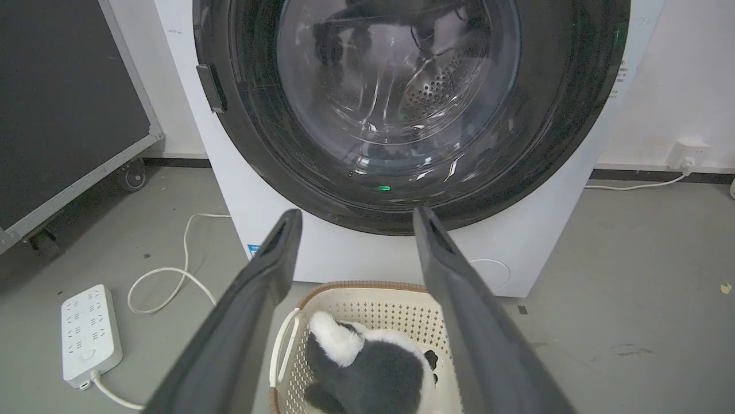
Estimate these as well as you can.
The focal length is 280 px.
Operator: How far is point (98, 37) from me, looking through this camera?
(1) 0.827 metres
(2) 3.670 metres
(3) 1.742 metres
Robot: 1
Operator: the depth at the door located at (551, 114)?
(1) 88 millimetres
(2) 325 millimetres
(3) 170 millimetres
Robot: 2
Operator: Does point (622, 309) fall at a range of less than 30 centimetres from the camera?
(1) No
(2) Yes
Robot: 1
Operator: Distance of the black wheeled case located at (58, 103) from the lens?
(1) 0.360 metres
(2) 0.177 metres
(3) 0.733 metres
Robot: 3
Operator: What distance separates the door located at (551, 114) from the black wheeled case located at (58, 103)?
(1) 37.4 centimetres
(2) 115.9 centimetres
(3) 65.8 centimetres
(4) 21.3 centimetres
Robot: 2
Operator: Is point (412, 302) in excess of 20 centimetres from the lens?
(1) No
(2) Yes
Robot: 2
